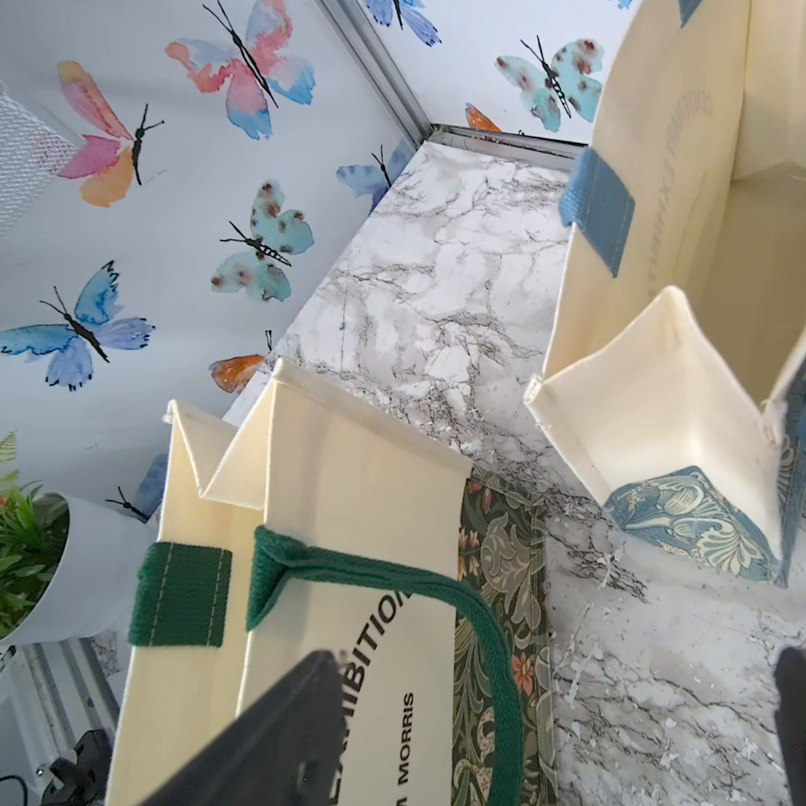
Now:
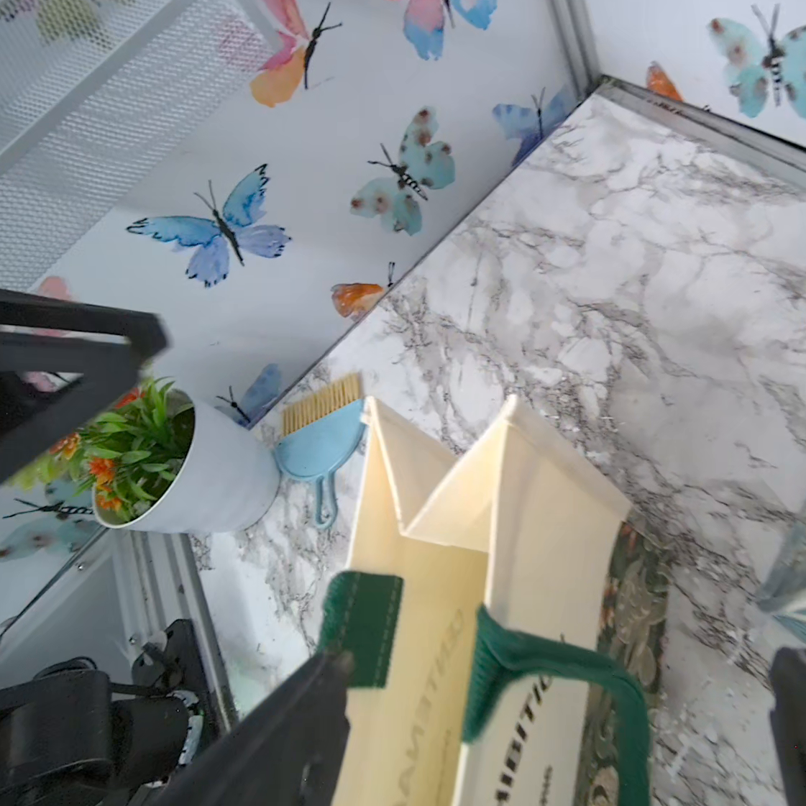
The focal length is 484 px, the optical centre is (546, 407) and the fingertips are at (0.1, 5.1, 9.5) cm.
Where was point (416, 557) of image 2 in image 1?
[241, 529]
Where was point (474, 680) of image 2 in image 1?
[254, 578]
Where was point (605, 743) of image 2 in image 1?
[485, 677]
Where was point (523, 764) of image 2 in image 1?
[369, 686]
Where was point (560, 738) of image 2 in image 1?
[420, 669]
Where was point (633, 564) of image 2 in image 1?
[496, 519]
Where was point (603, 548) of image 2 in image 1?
[447, 501]
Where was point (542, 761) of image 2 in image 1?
[399, 688]
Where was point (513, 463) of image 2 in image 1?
[293, 416]
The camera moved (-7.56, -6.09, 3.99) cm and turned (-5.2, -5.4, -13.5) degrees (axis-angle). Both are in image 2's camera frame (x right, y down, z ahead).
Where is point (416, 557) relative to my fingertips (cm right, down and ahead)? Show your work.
Match in image 1: (241, 529)
Lens distortion: small
Without the rotation = (241, 529) rotated by (5.2, 5.4, 13.5) degrees = (291, 414)
Parallax in y = 414 - 557 = -143 px
Pixels from centre = 414 - 407 = 7 px
Depth = (focal length * move down - pixels from centre * move ahead) / parallax = (484 * (-6.09) - 7 * 3.99) / (-143) = (-2947.56 - 27.93) / (-143) = -2975.49 / (-143) = 20.8 cm
Right of the camera ≈ -5.6 cm
Down from the camera ≈ 6.0 cm
Offset = (right, down, depth) - fingertips = (-5.6, 6.0, 20.8) - (0.1, 5.1, 9.5) = (-5.7, 0.9, 11.3) cm
Would closing now pinch that exact spot? no
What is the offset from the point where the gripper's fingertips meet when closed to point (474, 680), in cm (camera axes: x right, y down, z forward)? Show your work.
Match in image 1: (254, 578)
Lens distortion: small
Without the rotation = (254, 578) rotated by (5.2, 5.4, 13.5) degrees = (294, 461)
Parallax in y = 461 - 680 = -219 px
Pixels from centre = 461 - 407 = 54 px
Depth = (focal length * move down - pixels from centre * move ahead) / parallax = (484 * (-6.09) - 54 * 3.99) / (-219) = (-2947.56 - 215.46) / (-219) = -3163.02 / (-219) = 14.4 cm
Right of the camera ≈ -2.1 cm
Down from the camera ≈ 7.6 cm
Offset = (right, down, depth) - fingertips = (-2.1, 7.6, 14.4) - (0.1, 5.1, 9.5) = (-2.2, 2.5, 4.9) cm
Would closing now pinch that exact spot? no
